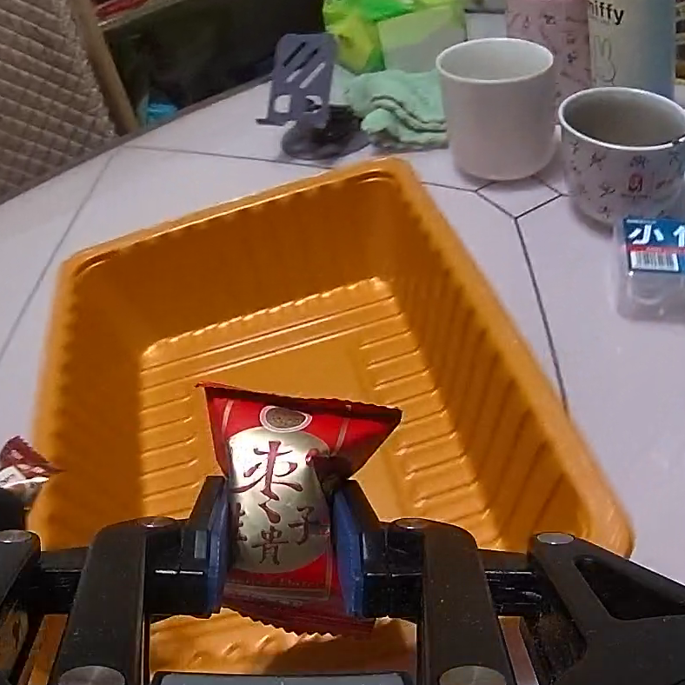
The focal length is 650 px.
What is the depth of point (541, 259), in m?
0.378
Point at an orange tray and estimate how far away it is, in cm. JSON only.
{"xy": [333, 284], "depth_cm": 39.8}
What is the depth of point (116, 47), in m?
1.252
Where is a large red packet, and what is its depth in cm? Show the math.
Position in the image: (284, 453)
Edges: (272, 623), (301, 398)
Size in pixels = sqrt((301 - 272)**2 + (623 - 398)**2) = 227 px
Actual size ~ 5.0 cm
Distance from the camera = focal length * actual size / size in pixels = 650 * 5.0 / 227 = 14.3 cm
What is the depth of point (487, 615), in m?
0.070
